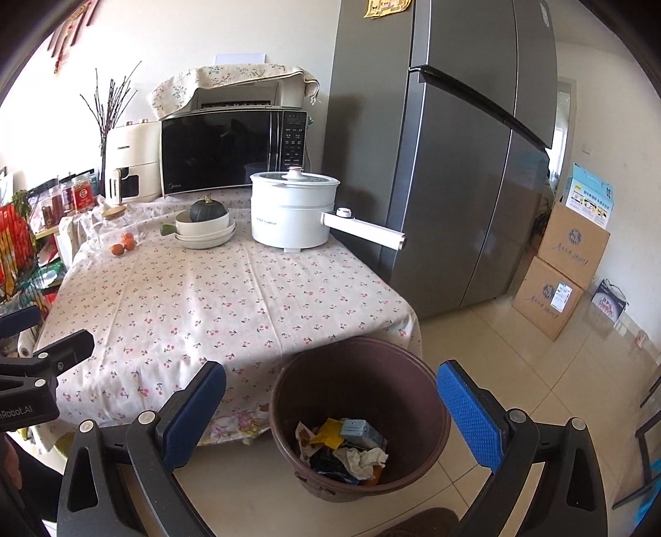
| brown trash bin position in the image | 413,417 |
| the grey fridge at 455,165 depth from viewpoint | 56.3 cm. |
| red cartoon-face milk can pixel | No red cartoon-face milk can in view. |
